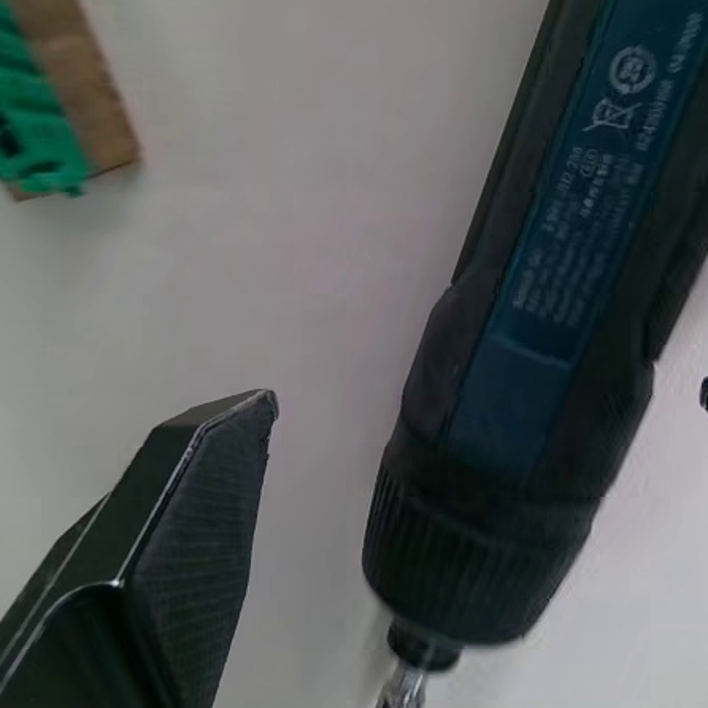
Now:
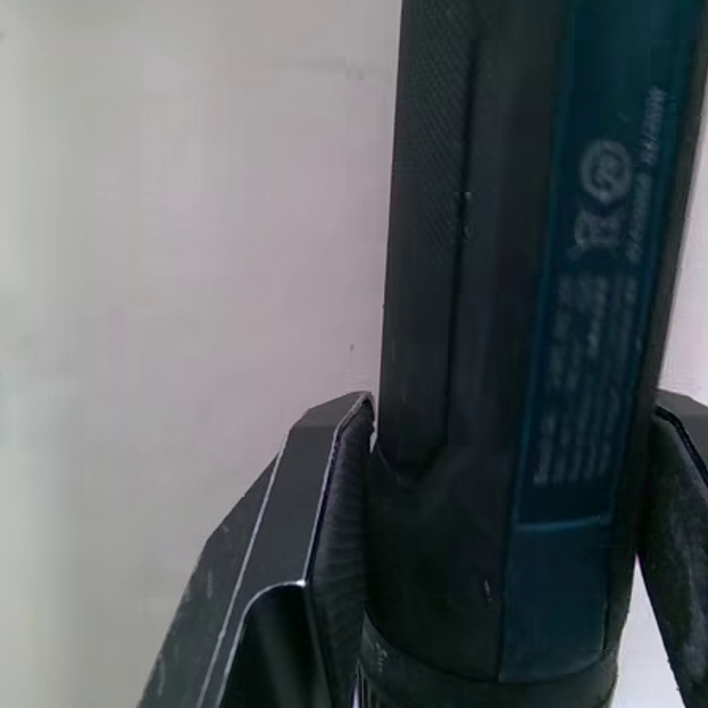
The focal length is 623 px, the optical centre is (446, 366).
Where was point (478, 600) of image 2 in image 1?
moved
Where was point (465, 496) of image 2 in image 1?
moved
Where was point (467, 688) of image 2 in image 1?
moved
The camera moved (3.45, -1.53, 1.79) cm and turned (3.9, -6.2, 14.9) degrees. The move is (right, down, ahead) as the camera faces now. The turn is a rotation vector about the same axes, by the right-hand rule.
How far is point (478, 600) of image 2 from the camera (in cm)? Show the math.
Match in image 1: it moved, so can't triangulate
Estimated depth ≈ 7.4 cm
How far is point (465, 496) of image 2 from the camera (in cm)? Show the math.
Match in image 1: it moved, so can't triangulate
Estimated depth ≈ 7.1 cm
